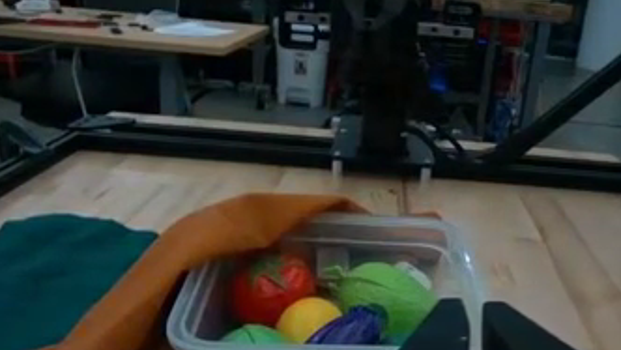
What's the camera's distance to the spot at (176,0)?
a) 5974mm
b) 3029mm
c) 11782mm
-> b)
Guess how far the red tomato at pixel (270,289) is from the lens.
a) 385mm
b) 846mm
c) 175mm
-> a)
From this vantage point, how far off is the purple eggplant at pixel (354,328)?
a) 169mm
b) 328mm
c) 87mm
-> b)
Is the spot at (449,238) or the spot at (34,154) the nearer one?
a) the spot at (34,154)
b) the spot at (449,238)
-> b)
